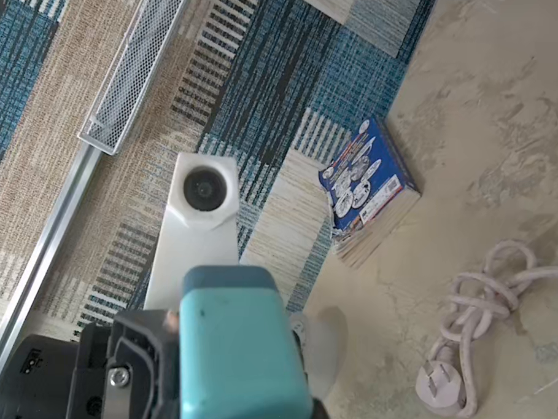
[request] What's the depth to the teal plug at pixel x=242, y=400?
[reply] 8.1 cm
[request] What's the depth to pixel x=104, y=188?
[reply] 62.5 cm
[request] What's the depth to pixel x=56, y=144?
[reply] 59.2 cm
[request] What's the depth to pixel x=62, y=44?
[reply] 57.6 cm
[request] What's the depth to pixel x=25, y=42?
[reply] 56.0 cm
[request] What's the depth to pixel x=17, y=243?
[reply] 59.4 cm
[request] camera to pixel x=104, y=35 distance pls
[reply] 59.1 cm
